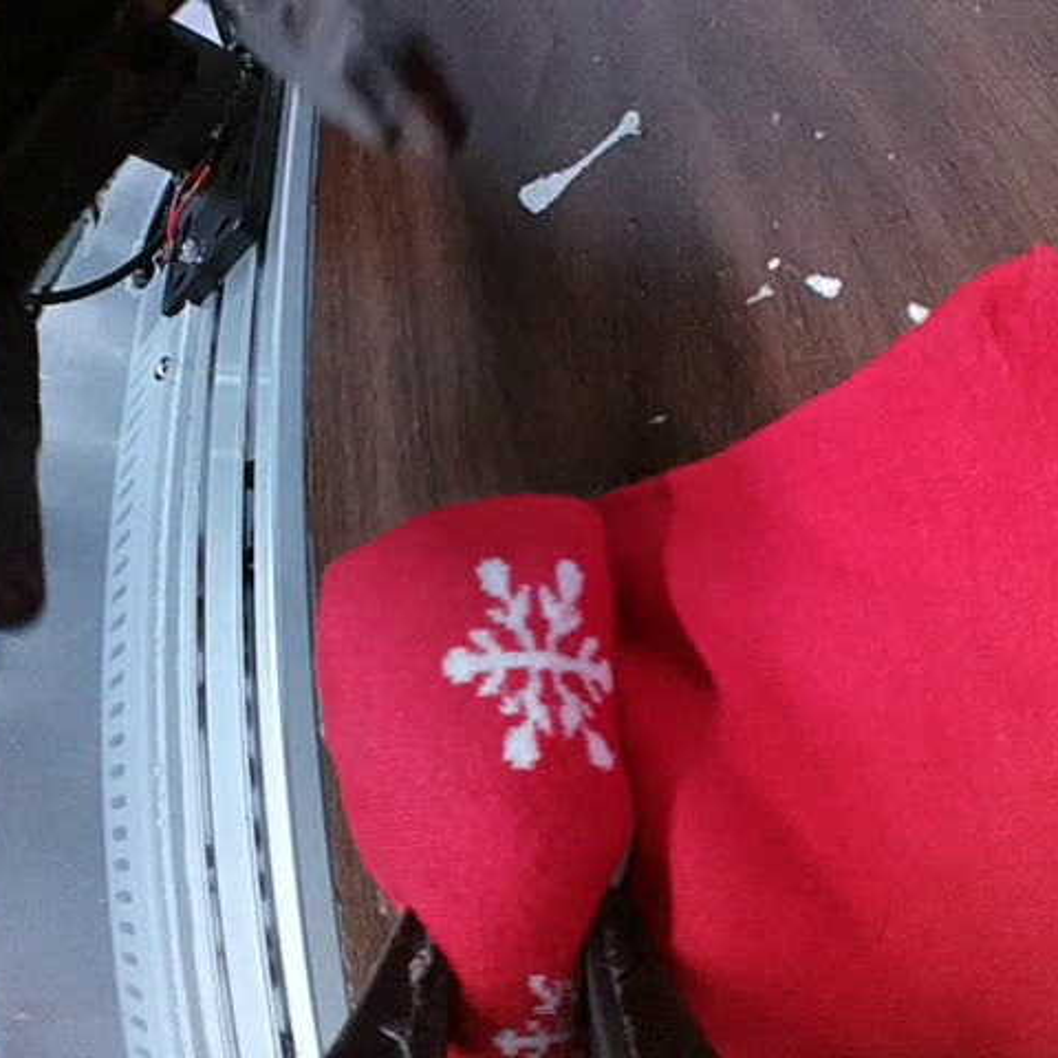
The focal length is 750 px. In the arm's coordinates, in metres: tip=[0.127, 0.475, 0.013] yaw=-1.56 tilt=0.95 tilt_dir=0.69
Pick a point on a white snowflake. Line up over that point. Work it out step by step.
White snowflake: pixel (530, 664)
Spot straight below the gripper: (569, 912)
Gap right in the image ≈ 0.016 m (measured parallel to the ground, though from here the point appears left of the landing spot)
Gap up in the image ≈ 0.035 m
Image right, in the arm's axes = (cos(yaw), sin(yaw)) = (cos(-1.56), sin(-1.56)) = (0.011, -1.000)
Image up, in the arm's axes = (-sin(yaw), cos(yaw)) = (1.000, 0.011)
Move = gap right × image right + gap up × image up = 0.016 × (0.011, -1.000) + 0.035 × (1.000, 0.011) = (0.035, -0.016) m
New position = tip + move = (0.127, 0.475) + (0.035, -0.016) = (0.162, 0.459) m
Distance to move = √(0.035² + (-0.016)²) = 0.038 m
Lined up already (within 0.02 m)? 0.038 ≥ 0.02, so no
